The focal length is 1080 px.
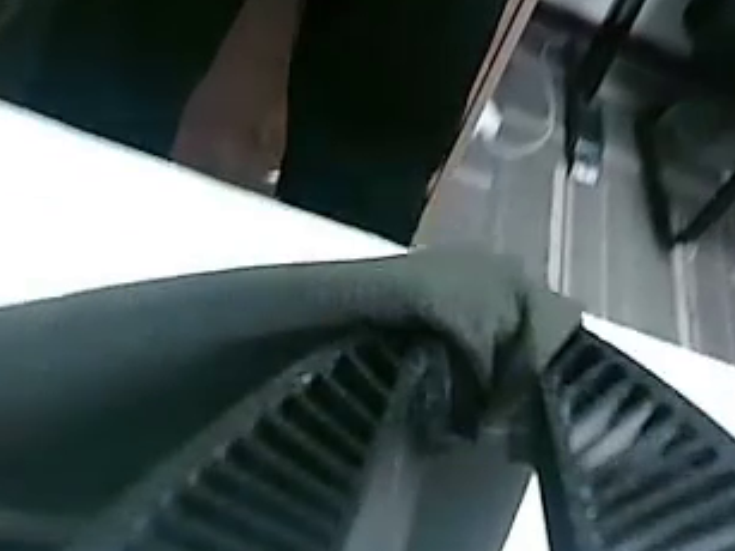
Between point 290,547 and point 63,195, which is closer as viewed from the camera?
point 290,547

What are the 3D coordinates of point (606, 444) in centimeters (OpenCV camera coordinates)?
(2.3, 1.6, 10.4)

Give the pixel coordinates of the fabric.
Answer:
(41, 374)

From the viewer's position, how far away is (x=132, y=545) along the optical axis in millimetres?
93

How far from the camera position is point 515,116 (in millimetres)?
1951

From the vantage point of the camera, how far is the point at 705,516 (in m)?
0.092

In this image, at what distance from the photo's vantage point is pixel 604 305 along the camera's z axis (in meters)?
1.661

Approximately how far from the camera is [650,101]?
210.9cm

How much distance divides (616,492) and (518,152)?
1.806m

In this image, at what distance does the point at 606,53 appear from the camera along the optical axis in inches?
75.83

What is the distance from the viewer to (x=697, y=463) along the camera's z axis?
0.098 m

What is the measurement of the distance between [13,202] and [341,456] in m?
0.477

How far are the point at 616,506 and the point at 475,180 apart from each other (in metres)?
1.710

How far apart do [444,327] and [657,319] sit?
5.253 feet

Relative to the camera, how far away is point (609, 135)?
6.534 ft

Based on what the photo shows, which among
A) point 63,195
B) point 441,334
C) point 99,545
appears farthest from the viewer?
point 63,195

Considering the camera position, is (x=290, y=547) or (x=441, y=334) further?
(x=441, y=334)

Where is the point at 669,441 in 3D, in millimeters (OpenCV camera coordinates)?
(28, 16, 102)
